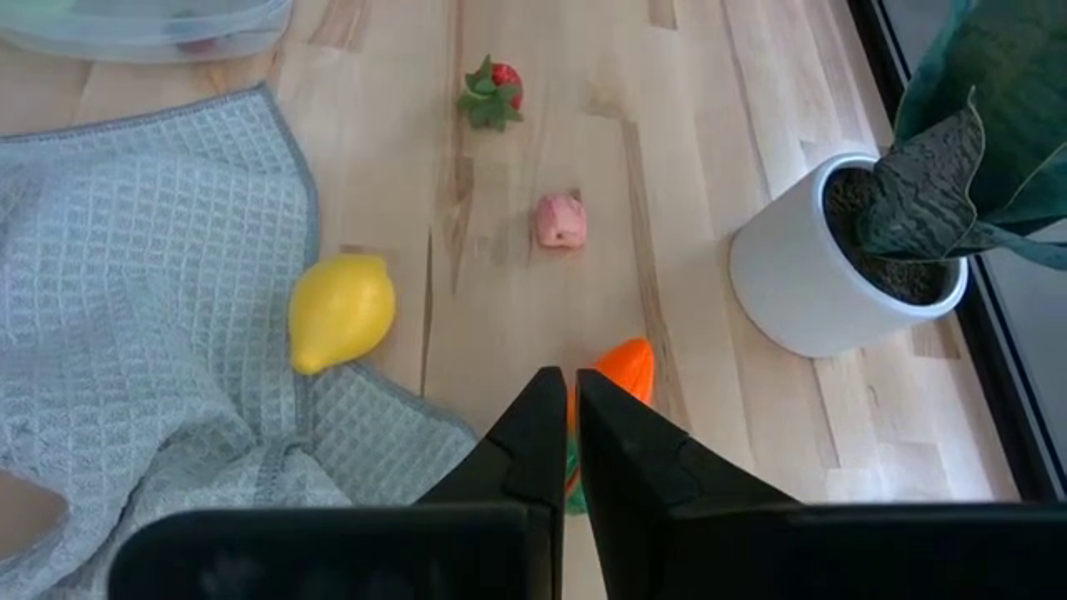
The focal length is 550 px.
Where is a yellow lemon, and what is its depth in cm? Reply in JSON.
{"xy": [342, 302], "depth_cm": 22.2}
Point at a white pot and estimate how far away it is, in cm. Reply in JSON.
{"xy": [817, 307], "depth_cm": 28.4}
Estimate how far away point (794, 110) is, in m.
0.408
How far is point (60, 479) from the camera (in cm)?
15.0
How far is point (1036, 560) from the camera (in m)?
0.035
